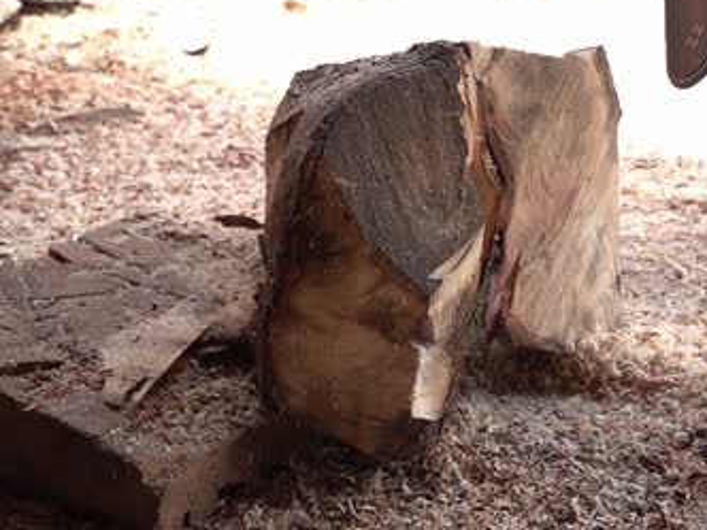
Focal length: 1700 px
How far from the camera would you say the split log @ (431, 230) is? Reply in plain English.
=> That's 1.45 meters.
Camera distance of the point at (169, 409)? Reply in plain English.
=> It's about 1.51 meters away.
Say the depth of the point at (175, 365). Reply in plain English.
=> Estimated at 1.57 meters.
